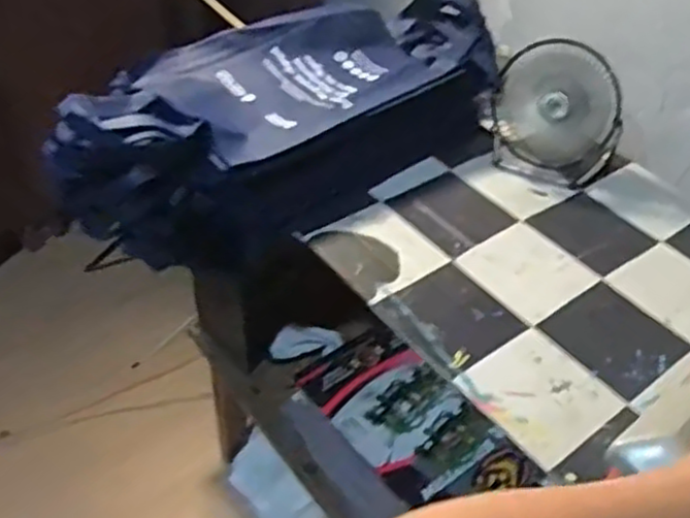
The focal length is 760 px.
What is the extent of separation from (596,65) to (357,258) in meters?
0.46

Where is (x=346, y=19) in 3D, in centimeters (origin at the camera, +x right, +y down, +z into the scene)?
(0.3, -37.9, 119.7)

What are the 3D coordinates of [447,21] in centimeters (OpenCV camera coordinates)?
(17.3, -40.1, 125.8)

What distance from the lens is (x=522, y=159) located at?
111.4 centimetres

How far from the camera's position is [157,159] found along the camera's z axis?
3.126 ft

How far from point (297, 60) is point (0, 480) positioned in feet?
3.60

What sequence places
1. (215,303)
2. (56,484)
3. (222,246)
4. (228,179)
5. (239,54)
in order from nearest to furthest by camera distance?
(228,179) → (222,246) → (239,54) → (215,303) → (56,484)

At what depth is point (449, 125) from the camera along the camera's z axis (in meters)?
1.14

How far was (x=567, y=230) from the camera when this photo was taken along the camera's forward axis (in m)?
1.00

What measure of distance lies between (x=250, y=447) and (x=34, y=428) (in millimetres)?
464

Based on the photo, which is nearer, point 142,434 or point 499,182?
point 499,182

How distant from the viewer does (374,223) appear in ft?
3.35

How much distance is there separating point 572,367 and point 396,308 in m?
0.21

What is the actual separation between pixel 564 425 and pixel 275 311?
0.69 m

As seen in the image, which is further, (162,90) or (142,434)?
(142,434)

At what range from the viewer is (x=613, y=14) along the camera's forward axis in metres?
1.14

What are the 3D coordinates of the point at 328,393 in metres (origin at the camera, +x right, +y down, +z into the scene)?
(-0.023, 0.218, 1.268)

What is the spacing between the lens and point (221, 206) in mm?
1002

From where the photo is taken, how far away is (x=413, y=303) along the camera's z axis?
894 millimetres

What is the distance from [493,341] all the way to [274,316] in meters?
0.58

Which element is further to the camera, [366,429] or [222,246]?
[366,429]

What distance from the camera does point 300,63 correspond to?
1.19m

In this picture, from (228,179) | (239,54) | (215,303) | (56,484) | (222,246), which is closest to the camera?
(228,179)
